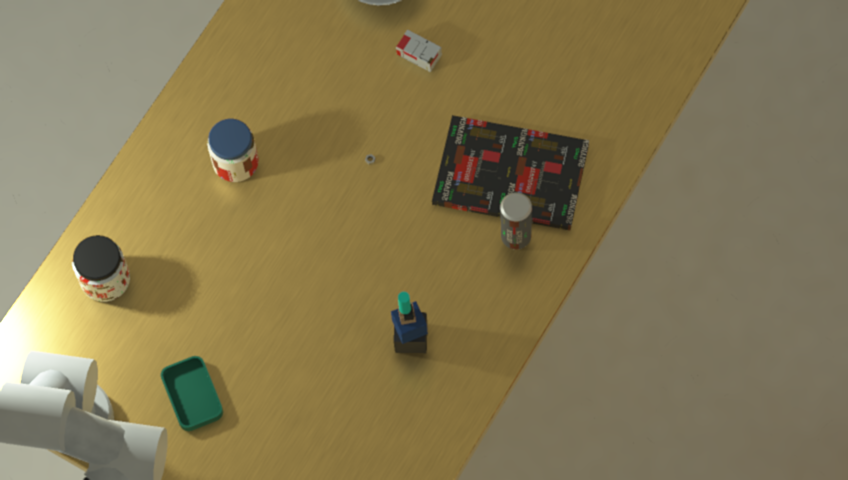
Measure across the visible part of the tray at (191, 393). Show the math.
Physical size ~ 7.5 cm
Edges: (171, 401), (212, 385)
Size in the image = sqrt((212 - 171)**2 + (401 - 385)**2) = 44 px
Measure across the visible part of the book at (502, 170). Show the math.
Physical size ~ 24.7 cm
Edges: (441, 159), (579, 185)
Size in the image = sqrt((579 - 441)**2 + (185 - 159)**2) = 140 px
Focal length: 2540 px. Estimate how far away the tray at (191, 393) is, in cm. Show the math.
Depth = focal length * physical size / size in the image = 2540 * 7.5 / 44 = 433.0 cm
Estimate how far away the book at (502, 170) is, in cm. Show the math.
Depth = focal length * physical size / size in the image = 2540 * 24.7 / 140 = 448.1 cm
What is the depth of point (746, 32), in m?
5.51
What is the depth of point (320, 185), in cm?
449.0
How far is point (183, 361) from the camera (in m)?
4.35
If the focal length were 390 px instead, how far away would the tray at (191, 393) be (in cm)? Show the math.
Depth = focal length * physical size / size in the image = 390 * 7.5 / 44 = 66.5 cm
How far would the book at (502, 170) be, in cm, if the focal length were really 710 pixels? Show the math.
Depth = focal length * physical size / size in the image = 710 * 24.7 / 140 = 125.3 cm
